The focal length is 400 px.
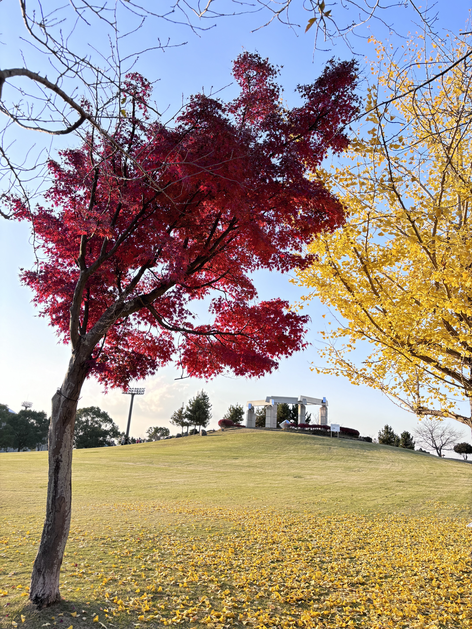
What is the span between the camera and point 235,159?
4.89 metres

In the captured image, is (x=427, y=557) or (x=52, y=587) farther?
(x=427, y=557)

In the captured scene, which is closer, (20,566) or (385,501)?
(20,566)

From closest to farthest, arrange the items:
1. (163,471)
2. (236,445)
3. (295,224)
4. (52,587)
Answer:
(52,587) → (295,224) → (163,471) → (236,445)

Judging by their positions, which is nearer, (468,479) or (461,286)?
(461,286)

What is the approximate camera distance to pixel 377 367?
827 centimetres

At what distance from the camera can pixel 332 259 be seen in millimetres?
7891

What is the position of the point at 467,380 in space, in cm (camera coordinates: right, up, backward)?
(419, -120, -723)

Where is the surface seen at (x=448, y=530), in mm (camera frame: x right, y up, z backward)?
(4961, -5046, -9320)

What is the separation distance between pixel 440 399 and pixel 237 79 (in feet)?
21.9

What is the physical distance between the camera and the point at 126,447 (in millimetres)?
32375

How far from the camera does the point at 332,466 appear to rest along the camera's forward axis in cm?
2142

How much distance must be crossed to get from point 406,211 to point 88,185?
14.9 ft

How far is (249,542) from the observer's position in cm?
717

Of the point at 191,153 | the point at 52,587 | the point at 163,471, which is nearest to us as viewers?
the point at 52,587

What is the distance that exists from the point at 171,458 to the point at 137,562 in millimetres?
18565

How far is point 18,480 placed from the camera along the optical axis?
1443cm

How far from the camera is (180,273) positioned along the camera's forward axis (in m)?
5.20

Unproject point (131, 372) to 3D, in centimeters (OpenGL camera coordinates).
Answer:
(-182, -102, -693)

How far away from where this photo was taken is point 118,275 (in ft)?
20.1

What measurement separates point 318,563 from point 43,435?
154 ft

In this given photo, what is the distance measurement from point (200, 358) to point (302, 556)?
12.1 feet

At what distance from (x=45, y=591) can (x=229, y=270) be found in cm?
485
